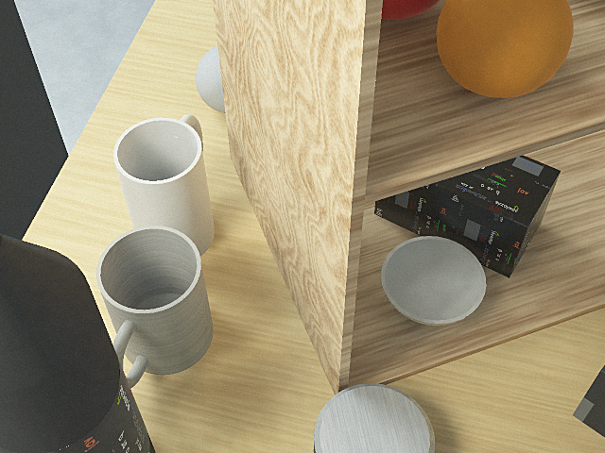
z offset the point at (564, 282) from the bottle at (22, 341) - 30.8 centimeters
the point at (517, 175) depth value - 66.9 centimeters
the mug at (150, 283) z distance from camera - 67.7 centimeters
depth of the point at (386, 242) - 72.0 centimeters
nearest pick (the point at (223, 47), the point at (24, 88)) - the point at (223, 47)
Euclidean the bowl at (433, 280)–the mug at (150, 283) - 23.2 centimeters
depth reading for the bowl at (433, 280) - 69.2 centimeters
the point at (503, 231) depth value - 65.8 centimeters
